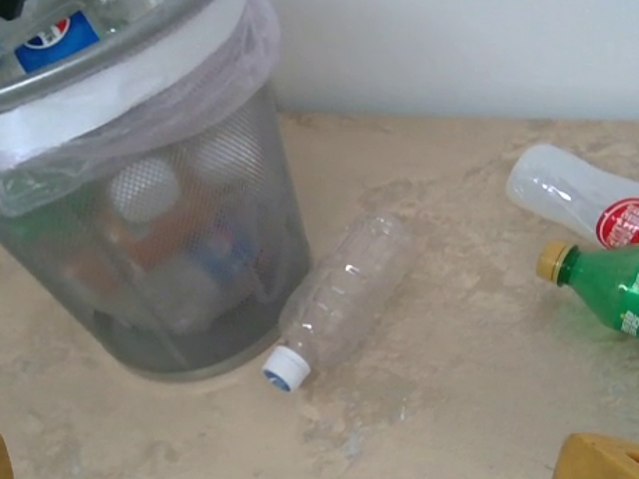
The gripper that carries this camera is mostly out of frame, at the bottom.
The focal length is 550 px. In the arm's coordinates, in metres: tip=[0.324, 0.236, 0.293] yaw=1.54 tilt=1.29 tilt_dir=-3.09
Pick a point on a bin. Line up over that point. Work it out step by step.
Bin: at (157, 65)
Where the gripper would land: below the picture
Offset right in the picture ≈ -0.068 m
Offset up in the picture ≈ 0.220 m
Picture right, in the arm's axes = (cos(yaw), sin(yaw)) = (cos(1.54), sin(1.54)) = (0.031, 1.000)
Picture up, in the arm's axes = (-sin(yaw), cos(yaw)) = (-1.000, 0.031)
Move = offset right × picture right + offset up × picture up = -0.068 × (0.031, 1.000) + 0.220 × (-1.000, 0.031) = (-0.222, -0.061) m
Goal = tip + move = (0.324, 0.236) + (-0.222, -0.061) = (0.102, 0.175) m
Length of the move = √((-0.222)² + (-0.061)²) = 0.230 m
Lined up before moving (within 0.02 m)? 0.230 ≥ 0.02, so no
